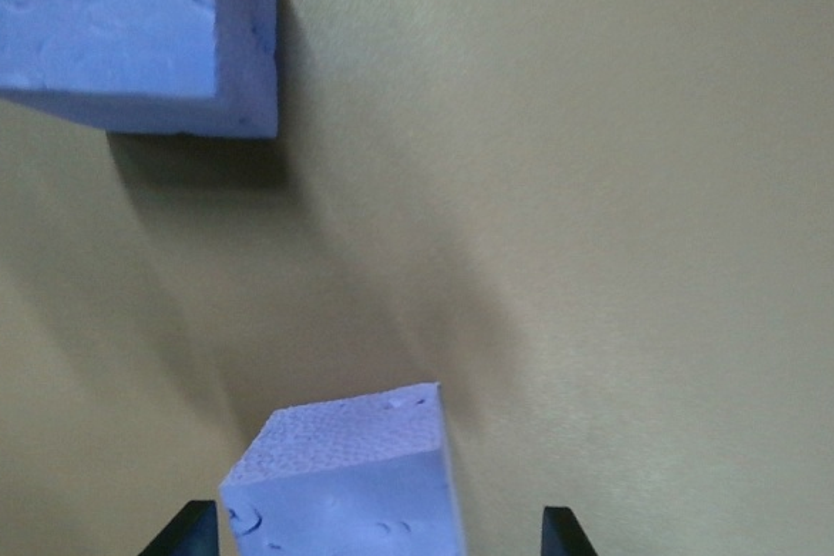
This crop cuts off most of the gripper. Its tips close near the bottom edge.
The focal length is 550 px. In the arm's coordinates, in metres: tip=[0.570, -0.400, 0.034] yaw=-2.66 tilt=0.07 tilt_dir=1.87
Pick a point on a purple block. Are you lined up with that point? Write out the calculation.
Purple block: pixel (356, 539)
Spot straight below the gripper: (381, 533)
Error right in the image ≈ -0.005 m
Error up in the image ≈ 0.008 m
Image right, in the arm's axes = (cos(yaw), sin(yaw)) = (cos(-2.66), sin(-2.66)) = (-0.886, -0.463)
Image up, in the arm's axes = (-sin(yaw), cos(yaw)) = (0.463, -0.886)
Move = error right · image right + error up · image up = -0.005 · (-0.886, -0.463) + 0.008 · (0.463, -0.886) = (0.008, -0.005) m
New position = tip + move = (0.570, -0.400) + (0.008, -0.005) = (0.578, -0.405) m
Distance to move = √(0.008² + (-0.005)²) = 0.009 m
Lined up (within 0.02 m)? 0.009 < 0.02, so yes
